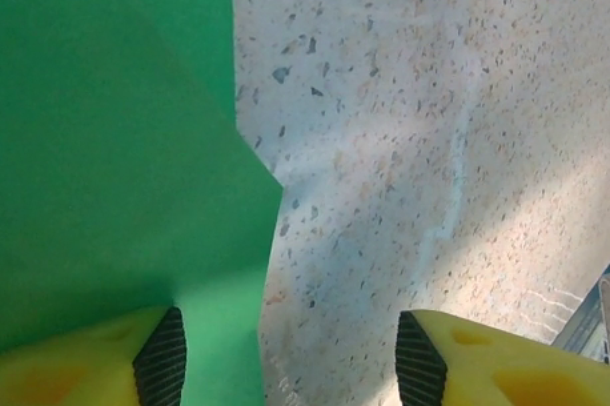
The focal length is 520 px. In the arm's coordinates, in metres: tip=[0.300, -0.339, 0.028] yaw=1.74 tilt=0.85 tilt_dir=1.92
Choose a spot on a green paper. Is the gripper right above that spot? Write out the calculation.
Green paper: at (56, 183)
Where the gripper would land: (229, 295)
Error right in the image ≈ -0.031 m
Error up in the image ≈ 0.035 m
Image right, in the arm's axes = (cos(yaw), sin(yaw)) = (cos(1.74), sin(1.74)) = (-0.168, 0.986)
Image up, in the arm's axes = (-sin(yaw), cos(yaw)) = (-0.986, -0.168)
Move = error right × image right + error up × image up = -0.031 × (-0.168, 0.986) + 0.035 × (-0.986, -0.168) = (-0.029, -0.036) m
New position = tip + move = (0.300, -0.339) + (-0.029, -0.036) = (0.271, -0.375) m
Length of the move = √((-0.029)² + (-0.036)²) = 0.046 m
Lined up (within 0.02 m)? 0.046 ≥ 0.02, so no
